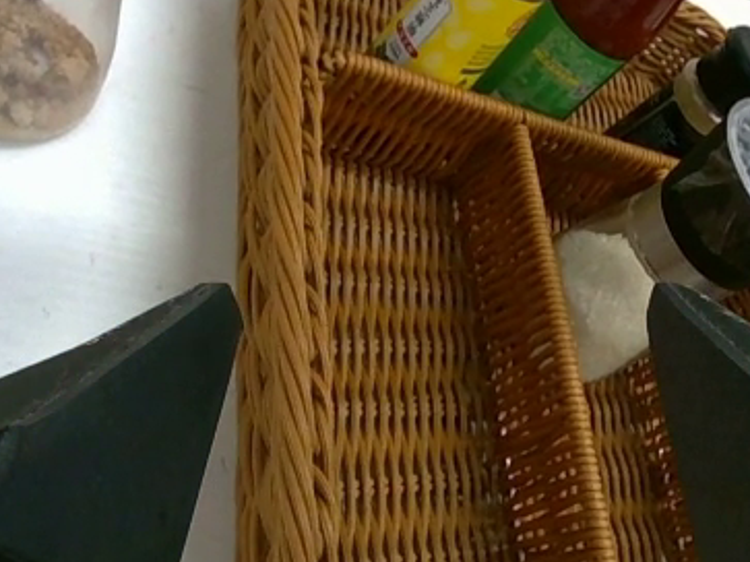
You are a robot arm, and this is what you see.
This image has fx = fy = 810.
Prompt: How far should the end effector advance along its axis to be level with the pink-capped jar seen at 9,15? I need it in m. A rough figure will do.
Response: Around 0.10 m

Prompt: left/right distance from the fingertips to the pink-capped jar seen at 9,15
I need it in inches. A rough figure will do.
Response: 5 in left

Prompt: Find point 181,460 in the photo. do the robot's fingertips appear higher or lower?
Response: Higher

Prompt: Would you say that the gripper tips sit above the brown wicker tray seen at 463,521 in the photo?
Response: Yes

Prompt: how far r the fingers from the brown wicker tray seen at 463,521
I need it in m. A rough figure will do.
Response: Around 0.16 m

